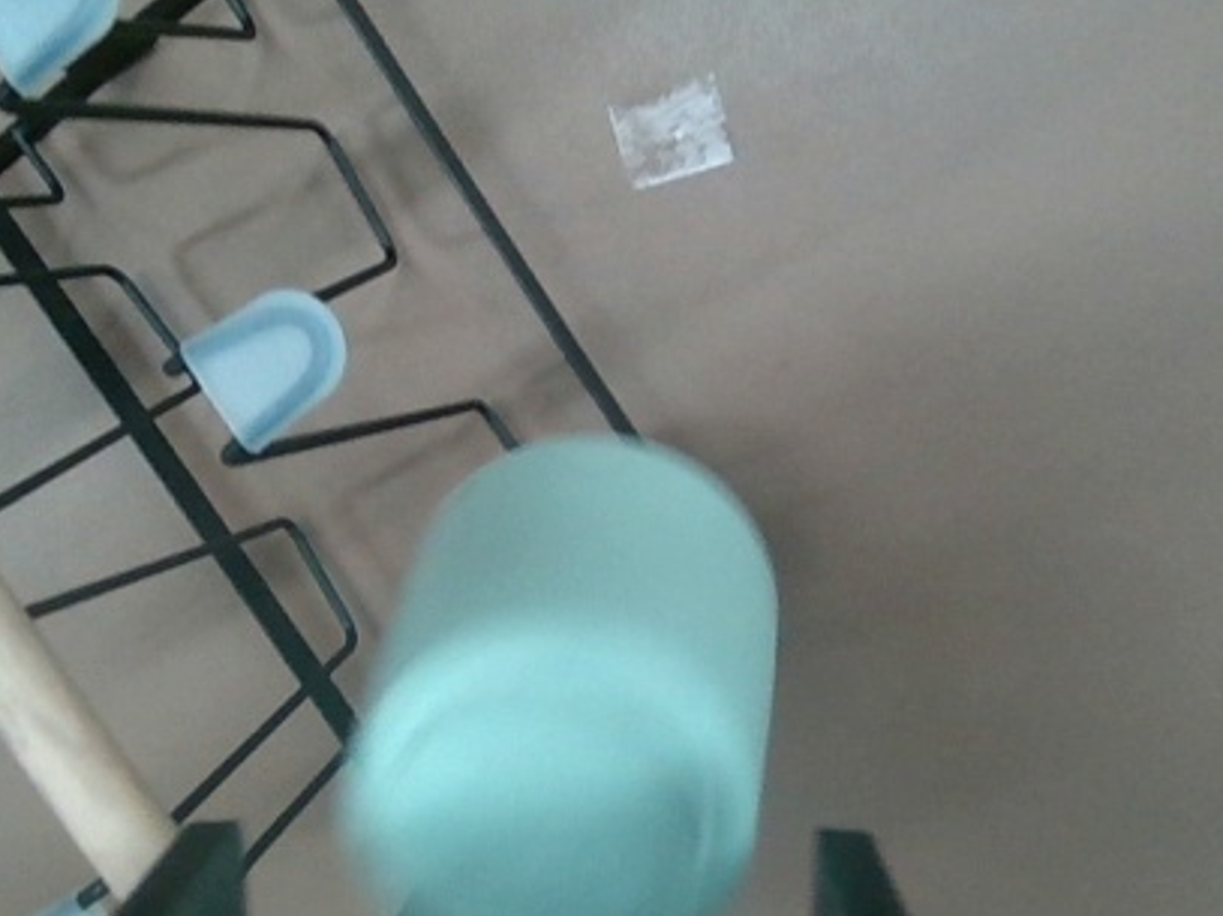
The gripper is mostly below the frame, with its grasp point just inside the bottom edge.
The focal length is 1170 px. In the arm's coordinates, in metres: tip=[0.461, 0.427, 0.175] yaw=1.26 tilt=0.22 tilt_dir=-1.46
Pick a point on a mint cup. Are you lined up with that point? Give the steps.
Mint cup: pixel (572, 710)
Going straight down, the gripper lands at: (580, 780)
Gap right in the picture ≈ -0.002 m
Gap up in the picture ≈ 0.011 m
Picture right, in the arm's axes = (cos(yaw), sin(yaw)) = (cos(1.26), sin(1.26)) = (0.306, 0.952)
Picture up, in the arm's axes = (-sin(yaw), cos(yaw)) = (-0.952, 0.306)
Move = gap right · picture right + gap up · picture up = -0.002 · (0.306, 0.952) + 0.011 · (-0.952, 0.306) = (-0.011, 0.001) m
New position = tip + move = (0.461, 0.427) + (-0.011, 0.001) = (0.450, 0.428) m
Distance to move = √((-0.011)² + 0.001²) = 0.011 m
Lined up (within 0.02 m)? 0.011 < 0.02, so yes
